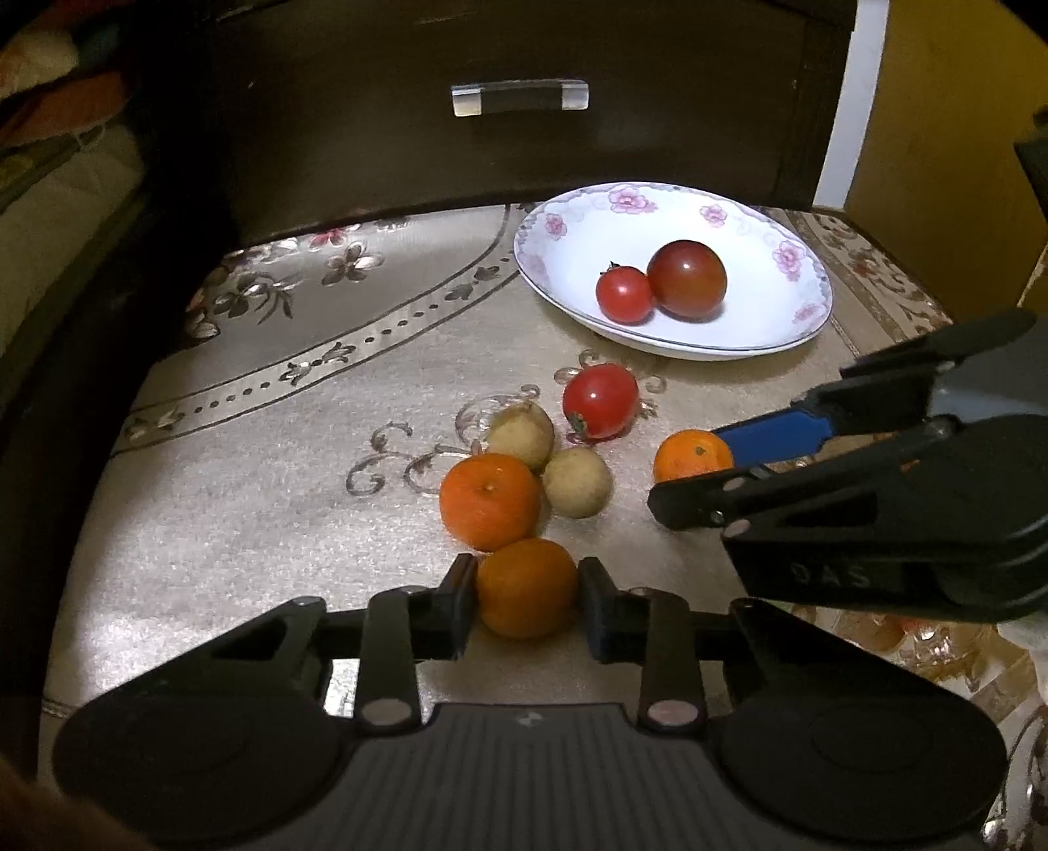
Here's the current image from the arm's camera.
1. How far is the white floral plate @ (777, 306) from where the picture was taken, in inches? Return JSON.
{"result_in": 10}
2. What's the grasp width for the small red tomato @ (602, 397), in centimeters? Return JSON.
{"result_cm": 3}
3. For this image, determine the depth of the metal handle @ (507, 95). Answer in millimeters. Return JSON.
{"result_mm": 246}
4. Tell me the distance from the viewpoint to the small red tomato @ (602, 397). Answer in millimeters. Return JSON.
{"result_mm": 189}
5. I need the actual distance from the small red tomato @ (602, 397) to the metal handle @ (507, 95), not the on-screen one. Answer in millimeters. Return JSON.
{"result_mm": 216}
